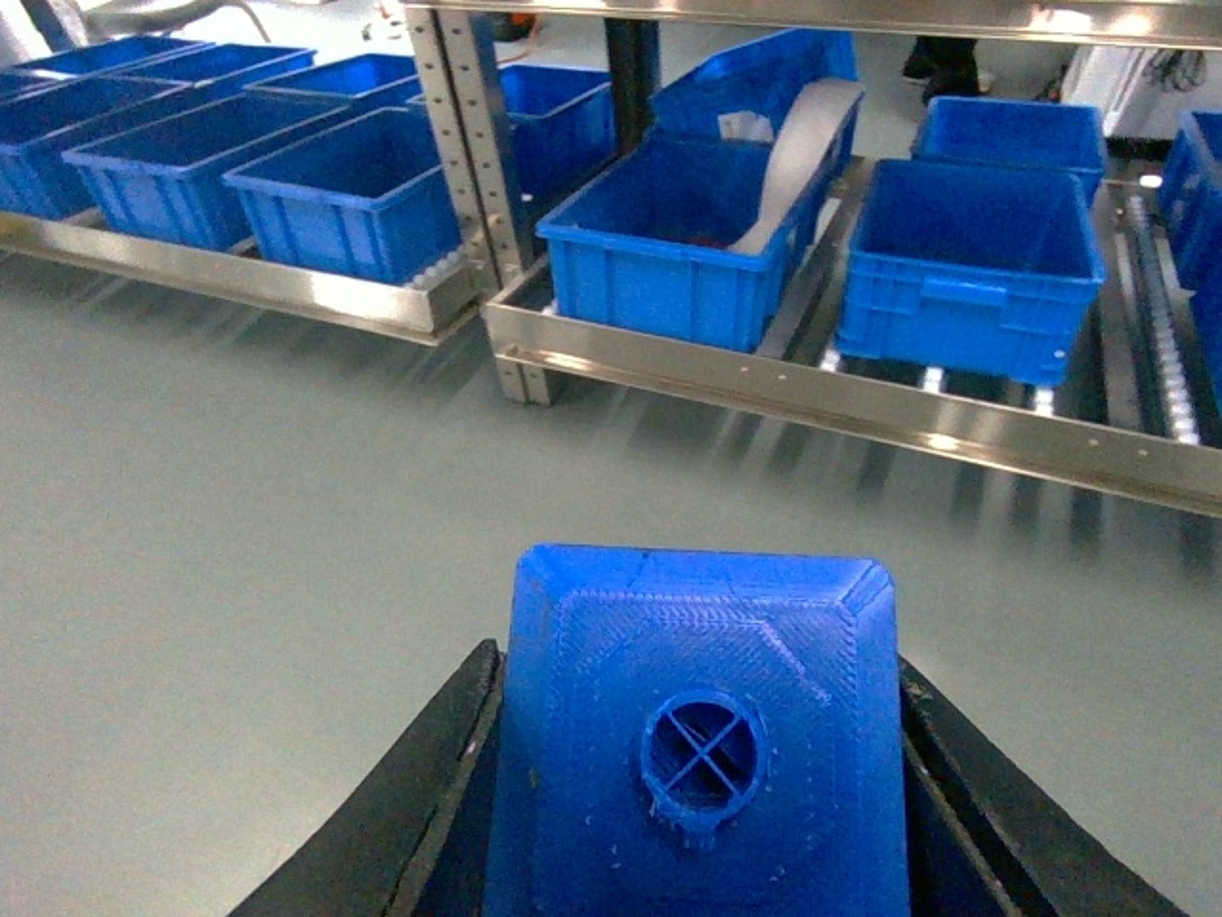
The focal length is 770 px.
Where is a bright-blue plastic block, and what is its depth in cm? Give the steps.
Position in the image: (697, 765)
Edges: (501, 731), (900, 731)
Apparent size = 900 − 501 = 399 px
Real size ≈ 4.1 cm
Distance = focal length × real size ÷ apparent size = 770 × 4.1 ÷ 399 = 7.9 cm
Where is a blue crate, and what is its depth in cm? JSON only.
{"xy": [350, 201], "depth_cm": 129.6}
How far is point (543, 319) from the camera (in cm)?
126.1
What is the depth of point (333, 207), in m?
1.331
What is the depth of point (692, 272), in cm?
110.4
